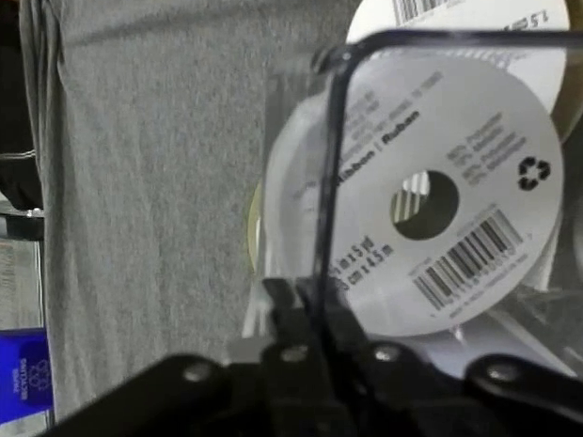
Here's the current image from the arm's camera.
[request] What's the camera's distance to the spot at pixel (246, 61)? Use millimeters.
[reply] 410 mm.
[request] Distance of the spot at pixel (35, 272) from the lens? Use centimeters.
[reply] 286.0 cm, roughly.
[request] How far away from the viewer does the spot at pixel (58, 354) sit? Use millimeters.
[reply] The depth is 622 mm.
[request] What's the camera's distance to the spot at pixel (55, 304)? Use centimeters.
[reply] 61.5 cm, roughly.
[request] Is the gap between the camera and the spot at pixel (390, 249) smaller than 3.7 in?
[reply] no
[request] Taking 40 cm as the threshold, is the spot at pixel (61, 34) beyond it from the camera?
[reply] yes
